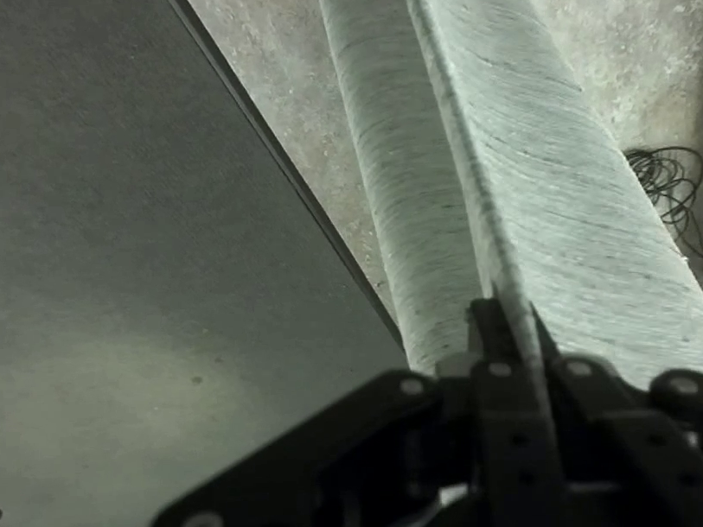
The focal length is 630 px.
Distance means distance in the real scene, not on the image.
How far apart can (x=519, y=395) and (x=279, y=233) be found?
1741 mm

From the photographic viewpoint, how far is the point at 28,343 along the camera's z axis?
2.07m

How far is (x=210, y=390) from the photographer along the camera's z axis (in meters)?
2.46

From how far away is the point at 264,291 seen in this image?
6.674ft

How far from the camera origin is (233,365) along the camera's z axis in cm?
235.1

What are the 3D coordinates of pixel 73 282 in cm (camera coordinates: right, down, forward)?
(-80.8, 5.4, 189.1)

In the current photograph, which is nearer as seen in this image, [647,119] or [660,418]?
[660,418]

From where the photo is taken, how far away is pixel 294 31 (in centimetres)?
137.1

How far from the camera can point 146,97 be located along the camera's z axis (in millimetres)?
1453

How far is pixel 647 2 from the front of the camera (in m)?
1.36

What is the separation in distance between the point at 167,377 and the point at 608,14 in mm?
1854

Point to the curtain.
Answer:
[587, 233]

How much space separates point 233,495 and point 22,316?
2.12 meters

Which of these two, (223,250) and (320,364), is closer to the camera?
(223,250)

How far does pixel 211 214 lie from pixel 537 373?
66.07 inches

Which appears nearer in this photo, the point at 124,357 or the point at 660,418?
the point at 660,418

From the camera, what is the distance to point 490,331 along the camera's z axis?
147 mm

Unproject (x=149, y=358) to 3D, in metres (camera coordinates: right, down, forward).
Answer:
(-0.705, 0.331, 2.260)
